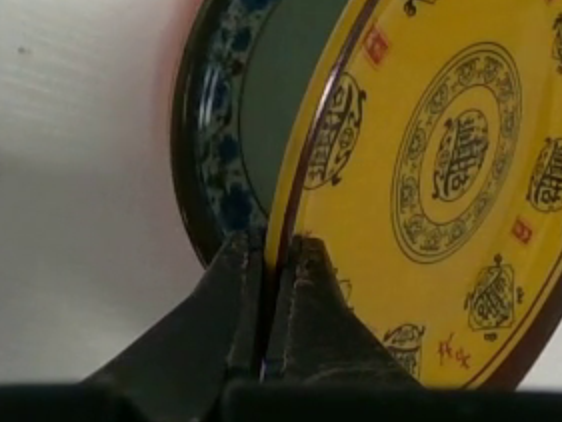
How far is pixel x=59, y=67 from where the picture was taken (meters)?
About 0.20 meters from the camera.
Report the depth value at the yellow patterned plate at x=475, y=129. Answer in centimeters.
Looks like 20 centimeters.
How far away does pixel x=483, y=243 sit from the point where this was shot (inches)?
Pixel x=483, y=243 sits about 9 inches away.
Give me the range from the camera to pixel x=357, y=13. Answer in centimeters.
It's about 13 centimeters away.
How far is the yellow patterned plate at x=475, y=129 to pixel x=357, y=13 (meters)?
Straight line: 0.07 meters.
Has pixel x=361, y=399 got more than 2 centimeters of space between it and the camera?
Yes
